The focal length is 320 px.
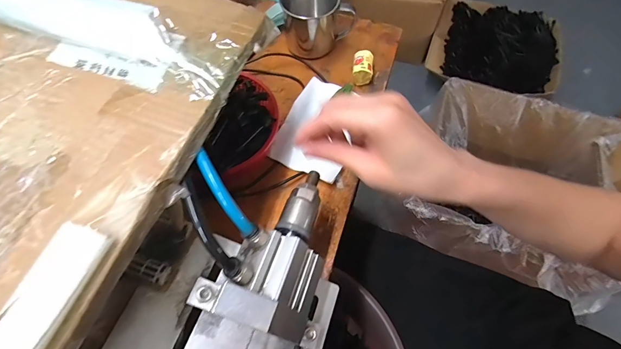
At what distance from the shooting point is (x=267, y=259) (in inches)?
8.86

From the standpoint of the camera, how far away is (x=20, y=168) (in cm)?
19.7

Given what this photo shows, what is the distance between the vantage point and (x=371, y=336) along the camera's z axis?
1.546ft

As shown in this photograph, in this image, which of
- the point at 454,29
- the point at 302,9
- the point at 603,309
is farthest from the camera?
the point at 454,29

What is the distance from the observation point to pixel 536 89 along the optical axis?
46.86 inches

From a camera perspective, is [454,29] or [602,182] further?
[454,29]

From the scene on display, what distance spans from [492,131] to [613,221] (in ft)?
1.977

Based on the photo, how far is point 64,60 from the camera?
231 millimetres

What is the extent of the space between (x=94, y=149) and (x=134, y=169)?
3.2 centimetres

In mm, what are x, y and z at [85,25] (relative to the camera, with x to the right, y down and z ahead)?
(-165, -109, 236)

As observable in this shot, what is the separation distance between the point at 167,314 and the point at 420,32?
4.594ft

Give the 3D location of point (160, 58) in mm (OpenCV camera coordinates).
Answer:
(-108, -84, 232)

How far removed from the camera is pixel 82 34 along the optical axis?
0.236 metres

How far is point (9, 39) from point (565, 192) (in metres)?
0.458

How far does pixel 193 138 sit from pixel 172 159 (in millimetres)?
21

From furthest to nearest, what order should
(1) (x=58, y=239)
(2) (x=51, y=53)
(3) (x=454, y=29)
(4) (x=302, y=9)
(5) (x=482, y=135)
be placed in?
(3) (x=454, y=29), (5) (x=482, y=135), (4) (x=302, y=9), (2) (x=51, y=53), (1) (x=58, y=239)

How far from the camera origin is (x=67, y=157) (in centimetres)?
20.0

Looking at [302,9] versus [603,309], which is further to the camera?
[603,309]

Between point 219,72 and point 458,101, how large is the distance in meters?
0.699

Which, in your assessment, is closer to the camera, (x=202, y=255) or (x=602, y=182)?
(x=202, y=255)

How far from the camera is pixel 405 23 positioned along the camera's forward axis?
1310mm

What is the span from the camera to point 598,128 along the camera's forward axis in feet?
2.357

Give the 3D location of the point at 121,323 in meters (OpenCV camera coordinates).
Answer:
(-0.141, 0.112, 0.238)
